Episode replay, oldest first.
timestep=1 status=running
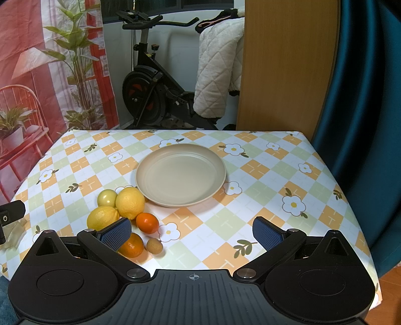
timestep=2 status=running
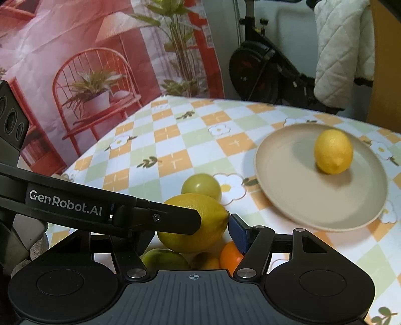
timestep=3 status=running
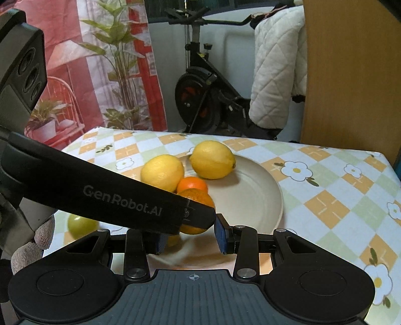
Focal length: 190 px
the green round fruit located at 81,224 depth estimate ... 19.8 cm.
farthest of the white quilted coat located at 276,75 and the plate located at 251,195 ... The white quilted coat.
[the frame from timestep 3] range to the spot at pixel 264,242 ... 8.5 cm.
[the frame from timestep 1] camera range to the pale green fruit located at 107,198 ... 33.2 cm.
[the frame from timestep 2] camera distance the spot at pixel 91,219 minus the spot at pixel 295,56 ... -89.1 cm.
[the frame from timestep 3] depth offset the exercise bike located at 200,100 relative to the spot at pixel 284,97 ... 59.0 cm.
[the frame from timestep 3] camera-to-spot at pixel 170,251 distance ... 19.4 cm.
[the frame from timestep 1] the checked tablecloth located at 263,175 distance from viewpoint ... 42.2 cm.
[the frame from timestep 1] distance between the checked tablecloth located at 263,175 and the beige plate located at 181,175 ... 19.5 cm.
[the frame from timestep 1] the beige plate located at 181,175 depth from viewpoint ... 42.4 cm.
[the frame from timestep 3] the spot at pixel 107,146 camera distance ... 45.3 cm.
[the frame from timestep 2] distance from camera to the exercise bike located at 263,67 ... 94.3 cm.
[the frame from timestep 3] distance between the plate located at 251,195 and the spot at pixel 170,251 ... 12.8 cm.
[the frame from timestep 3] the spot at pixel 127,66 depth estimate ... 86.3 cm.
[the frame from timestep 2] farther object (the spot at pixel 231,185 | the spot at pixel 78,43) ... The spot at pixel 78,43.
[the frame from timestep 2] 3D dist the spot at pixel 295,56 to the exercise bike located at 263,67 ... 34.0 cm.
